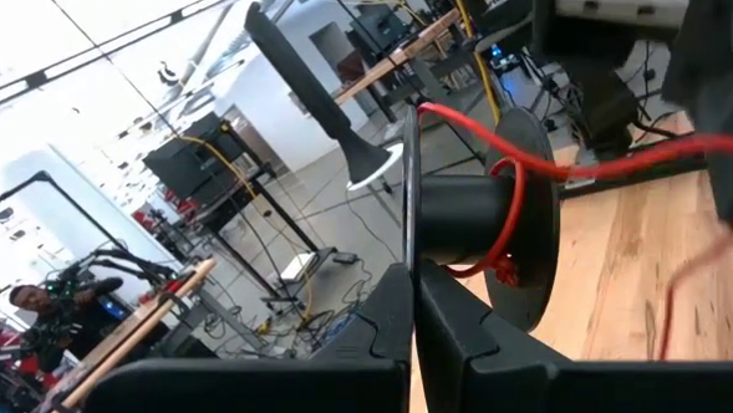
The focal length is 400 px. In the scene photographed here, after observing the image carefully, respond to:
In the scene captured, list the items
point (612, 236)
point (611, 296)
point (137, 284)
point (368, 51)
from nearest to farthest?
1. point (611, 296)
2. point (612, 236)
3. point (137, 284)
4. point (368, 51)

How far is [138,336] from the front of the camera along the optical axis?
85.04 inches

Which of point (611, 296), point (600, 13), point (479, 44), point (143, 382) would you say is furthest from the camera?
point (479, 44)

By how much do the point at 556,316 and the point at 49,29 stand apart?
4.110 meters

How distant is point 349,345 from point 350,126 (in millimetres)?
2124

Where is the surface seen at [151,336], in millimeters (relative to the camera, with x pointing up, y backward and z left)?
(-785, -2453, 1301)

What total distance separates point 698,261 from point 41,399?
9.595 ft

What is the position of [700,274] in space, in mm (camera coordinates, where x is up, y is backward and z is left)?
(-72, -415, -356)

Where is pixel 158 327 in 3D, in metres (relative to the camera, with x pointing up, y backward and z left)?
(-0.751, -2.516, 1.287)

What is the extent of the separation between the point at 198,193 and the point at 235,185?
0.237 m

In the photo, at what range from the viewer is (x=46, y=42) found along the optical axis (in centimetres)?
317.1

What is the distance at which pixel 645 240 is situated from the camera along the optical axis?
495 millimetres

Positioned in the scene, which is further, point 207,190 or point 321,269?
point 321,269

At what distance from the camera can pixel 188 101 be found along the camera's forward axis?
14.885 feet

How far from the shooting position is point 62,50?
3207 millimetres

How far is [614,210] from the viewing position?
0.573m

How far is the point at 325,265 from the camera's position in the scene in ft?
10.731

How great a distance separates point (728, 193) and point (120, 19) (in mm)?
4390

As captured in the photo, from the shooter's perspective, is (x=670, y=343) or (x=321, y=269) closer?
(x=670, y=343)

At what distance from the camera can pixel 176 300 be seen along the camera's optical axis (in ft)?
7.286

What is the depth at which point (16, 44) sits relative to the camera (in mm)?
3084

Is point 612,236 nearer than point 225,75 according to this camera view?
Yes

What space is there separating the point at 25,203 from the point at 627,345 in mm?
3651
